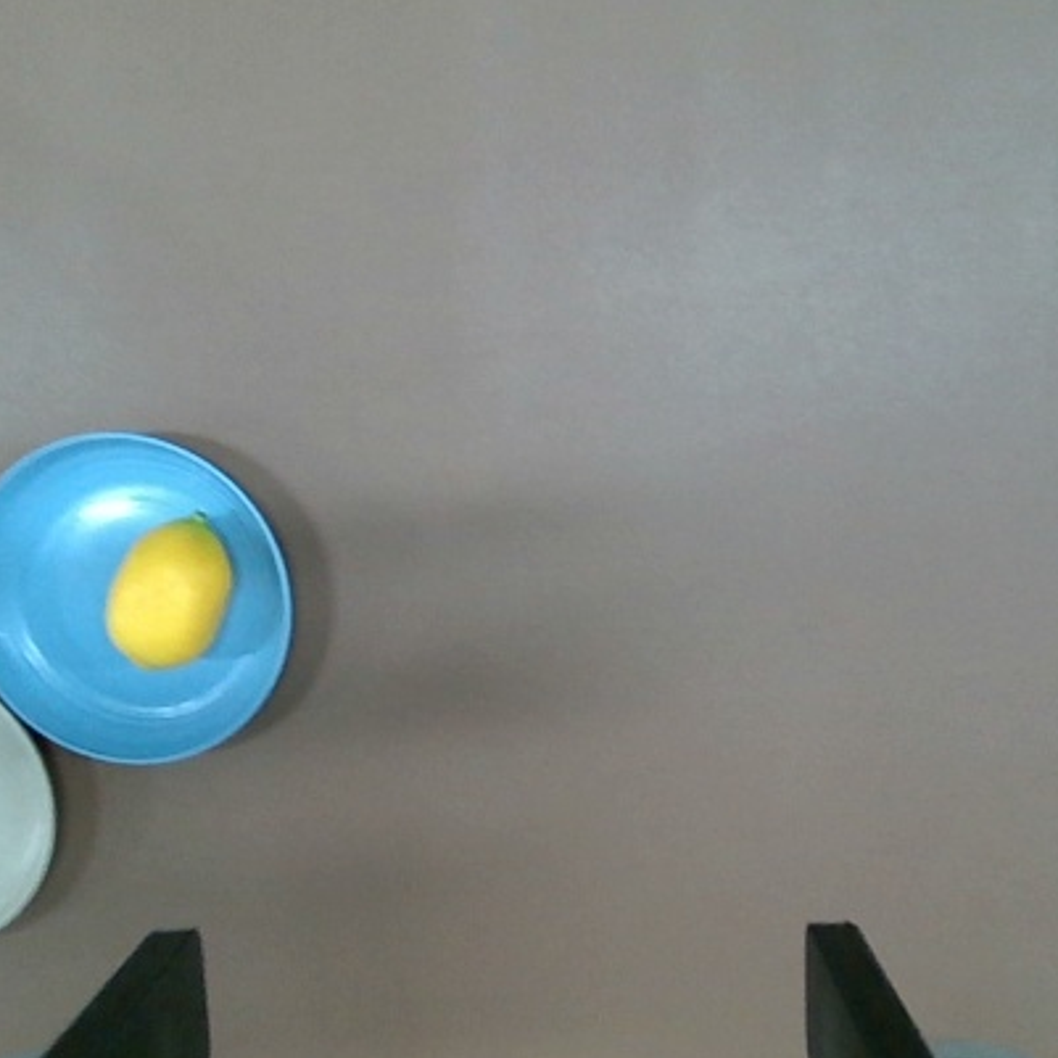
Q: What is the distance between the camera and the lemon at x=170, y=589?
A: 56.0 cm
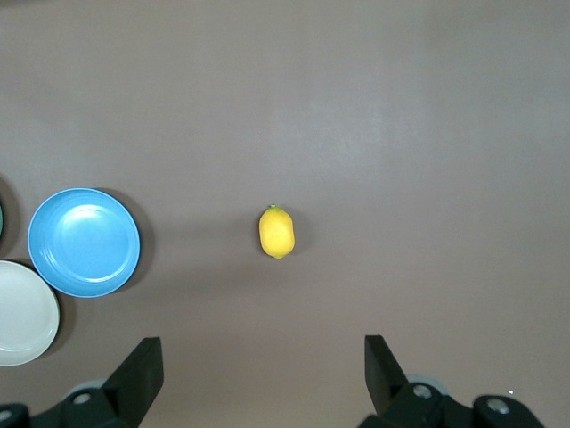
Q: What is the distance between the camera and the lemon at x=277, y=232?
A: 57.8 cm
